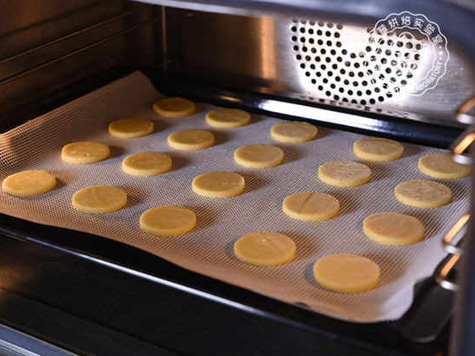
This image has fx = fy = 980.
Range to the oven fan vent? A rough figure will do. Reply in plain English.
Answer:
In camera coordinates, the oven fan vent has a depth of 95 centimetres.
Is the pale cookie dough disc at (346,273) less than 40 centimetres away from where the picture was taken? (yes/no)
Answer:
No.
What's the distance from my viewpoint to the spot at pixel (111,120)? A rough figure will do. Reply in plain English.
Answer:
Relative to the camera, the spot at pixel (111,120) sits at a depth of 101 centimetres.
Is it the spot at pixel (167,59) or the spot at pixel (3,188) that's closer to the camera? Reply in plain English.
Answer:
Between the spot at pixel (167,59) and the spot at pixel (3,188), the one closer to the camera is the spot at pixel (3,188).
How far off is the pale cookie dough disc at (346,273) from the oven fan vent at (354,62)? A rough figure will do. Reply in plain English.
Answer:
Going straight from the oven fan vent at (354,62) to the pale cookie dough disc at (346,273) covers 27 centimetres.
